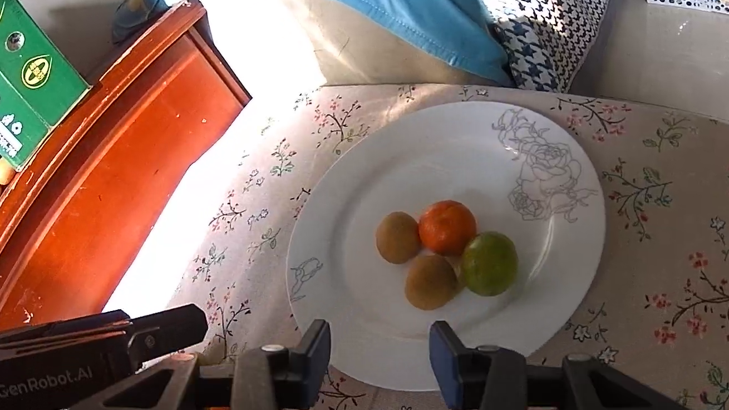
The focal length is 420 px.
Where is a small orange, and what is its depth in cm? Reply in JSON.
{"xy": [448, 223], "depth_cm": 22.3}
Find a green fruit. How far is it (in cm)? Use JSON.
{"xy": [491, 256], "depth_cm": 19.6}
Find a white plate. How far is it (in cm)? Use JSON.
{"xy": [525, 178], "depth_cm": 24.3}
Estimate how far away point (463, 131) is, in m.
0.282
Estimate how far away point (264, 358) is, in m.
0.091
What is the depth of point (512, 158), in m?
0.255
